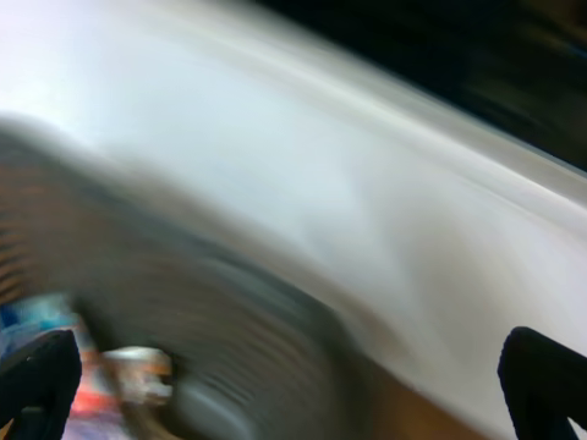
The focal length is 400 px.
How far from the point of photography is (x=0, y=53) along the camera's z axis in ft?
1.768

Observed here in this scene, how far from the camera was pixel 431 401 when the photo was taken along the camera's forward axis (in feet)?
1.776

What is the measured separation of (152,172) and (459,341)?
0.440m

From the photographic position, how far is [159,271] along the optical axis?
398mm

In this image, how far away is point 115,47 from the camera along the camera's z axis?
1.543ft

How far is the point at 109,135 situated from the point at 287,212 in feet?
0.879

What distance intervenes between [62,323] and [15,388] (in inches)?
17.34

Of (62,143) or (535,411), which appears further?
(62,143)

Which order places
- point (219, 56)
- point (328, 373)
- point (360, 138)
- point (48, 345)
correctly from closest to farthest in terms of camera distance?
point (48, 345) < point (328, 373) < point (360, 138) < point (219, 56)

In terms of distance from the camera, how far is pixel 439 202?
1.373 feet

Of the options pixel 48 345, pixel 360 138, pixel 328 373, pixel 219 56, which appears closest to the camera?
pixel 48 345

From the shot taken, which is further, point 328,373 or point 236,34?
point 236,34

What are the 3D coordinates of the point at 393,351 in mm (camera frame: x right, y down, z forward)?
(131, 173, 522)

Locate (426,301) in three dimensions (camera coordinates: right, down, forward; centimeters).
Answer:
(15.4, 9.4, 46.1)

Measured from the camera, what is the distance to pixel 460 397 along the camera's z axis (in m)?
0.519

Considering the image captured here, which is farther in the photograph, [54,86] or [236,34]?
[54,86]

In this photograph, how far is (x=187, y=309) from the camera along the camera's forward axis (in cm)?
41.0

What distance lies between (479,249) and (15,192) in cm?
47.0

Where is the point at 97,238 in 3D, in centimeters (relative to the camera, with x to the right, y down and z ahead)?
(-20.0, 1.9, 40.2)

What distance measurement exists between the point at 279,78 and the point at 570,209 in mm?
332

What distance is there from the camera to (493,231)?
0.411 m

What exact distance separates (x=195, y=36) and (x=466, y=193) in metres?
0.352

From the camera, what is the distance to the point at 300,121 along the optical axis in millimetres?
438
